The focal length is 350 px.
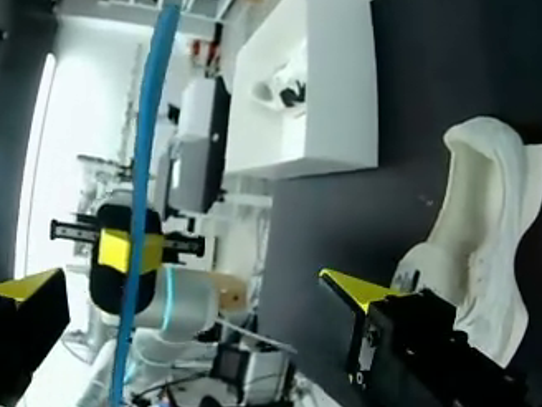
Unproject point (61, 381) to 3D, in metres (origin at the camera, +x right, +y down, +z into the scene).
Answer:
(-2.852, 2.792, 4.036)

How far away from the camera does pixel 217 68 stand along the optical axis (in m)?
4.747

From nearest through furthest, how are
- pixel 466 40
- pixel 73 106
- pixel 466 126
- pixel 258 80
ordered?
pixel 466 126
pixel 466 40
pixel 258 80
pixel 73 106

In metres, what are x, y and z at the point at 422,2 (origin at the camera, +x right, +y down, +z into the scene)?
(0.247, -0.284, 0.433)

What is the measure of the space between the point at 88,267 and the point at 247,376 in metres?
1.169

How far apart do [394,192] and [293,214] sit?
326 mm

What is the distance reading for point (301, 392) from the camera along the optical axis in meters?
1.943

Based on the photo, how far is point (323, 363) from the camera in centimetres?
60.5

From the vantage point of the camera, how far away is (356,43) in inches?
20.74

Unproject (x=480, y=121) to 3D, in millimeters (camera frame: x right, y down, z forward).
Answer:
(194, -63, 271)

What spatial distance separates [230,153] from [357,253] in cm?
40.2

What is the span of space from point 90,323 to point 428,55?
1968 millimetres

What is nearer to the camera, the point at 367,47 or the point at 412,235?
the point at 412,235

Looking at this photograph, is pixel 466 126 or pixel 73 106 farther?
pixel 73 106

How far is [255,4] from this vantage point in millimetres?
3583

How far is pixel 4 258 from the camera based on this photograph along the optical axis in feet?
12.468

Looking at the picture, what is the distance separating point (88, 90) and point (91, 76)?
20.0 centimetres

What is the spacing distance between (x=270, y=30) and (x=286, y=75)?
0.104 meters

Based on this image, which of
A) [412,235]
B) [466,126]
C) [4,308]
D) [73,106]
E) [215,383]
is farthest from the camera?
[73,106]

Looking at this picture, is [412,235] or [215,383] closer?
[412,235]

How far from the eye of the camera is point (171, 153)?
9.047 ft

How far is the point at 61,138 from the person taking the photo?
404.8cm

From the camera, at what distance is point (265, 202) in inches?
78.54
